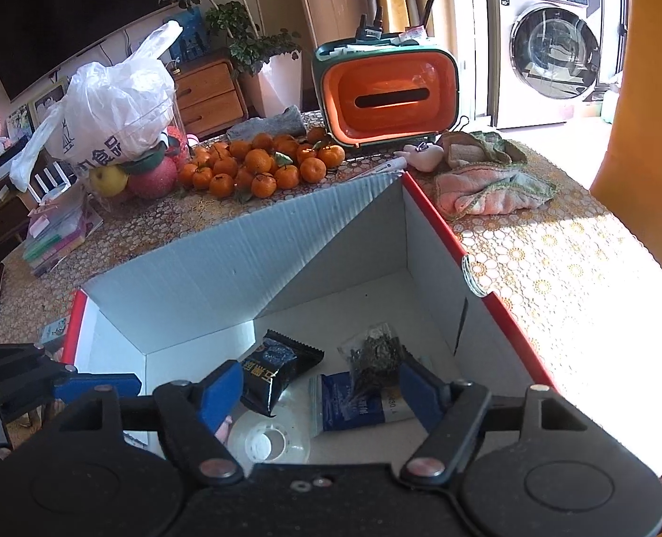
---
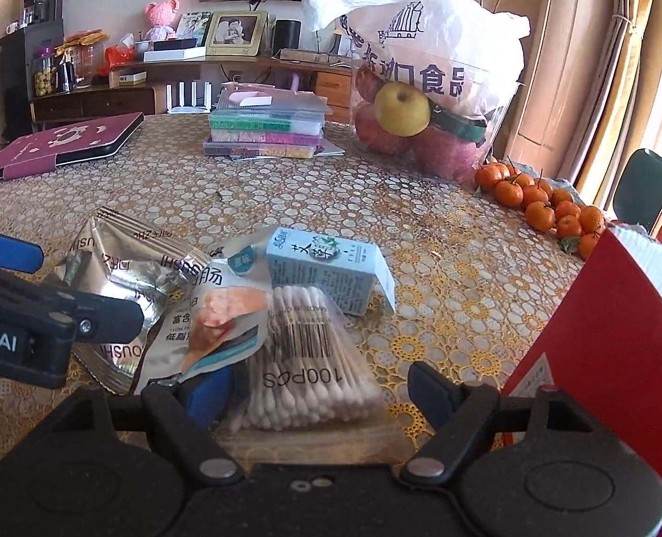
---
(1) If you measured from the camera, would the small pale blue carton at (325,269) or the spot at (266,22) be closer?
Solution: small pale blue carton at (325,269)
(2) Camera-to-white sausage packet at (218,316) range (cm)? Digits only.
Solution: 15.4
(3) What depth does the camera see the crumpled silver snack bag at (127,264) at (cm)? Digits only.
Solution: 16.1
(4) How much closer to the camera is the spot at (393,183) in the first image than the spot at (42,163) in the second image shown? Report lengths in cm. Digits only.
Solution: 6.3
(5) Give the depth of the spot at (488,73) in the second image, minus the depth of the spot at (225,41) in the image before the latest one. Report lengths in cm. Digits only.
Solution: -108.2
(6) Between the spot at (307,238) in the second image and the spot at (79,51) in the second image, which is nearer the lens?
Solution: spot at (307,238) in the second image
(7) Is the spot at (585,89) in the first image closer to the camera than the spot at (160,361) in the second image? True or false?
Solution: False
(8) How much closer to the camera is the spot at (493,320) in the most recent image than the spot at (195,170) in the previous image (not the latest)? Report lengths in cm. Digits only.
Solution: 28.6
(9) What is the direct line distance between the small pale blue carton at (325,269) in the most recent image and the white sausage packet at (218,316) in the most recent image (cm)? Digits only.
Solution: 6.2
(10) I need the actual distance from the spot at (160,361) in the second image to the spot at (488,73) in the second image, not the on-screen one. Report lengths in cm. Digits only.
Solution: 38.4
